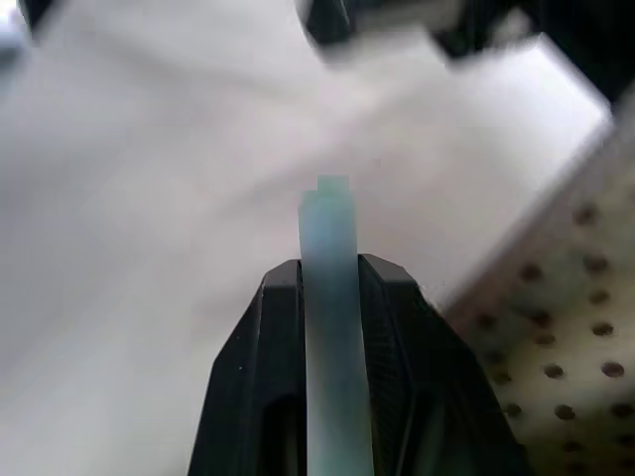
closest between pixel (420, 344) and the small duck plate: Not found.
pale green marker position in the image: (332, 328)
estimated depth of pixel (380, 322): 74 mm.
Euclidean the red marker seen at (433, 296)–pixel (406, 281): Not found.
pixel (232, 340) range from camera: 67 mm.
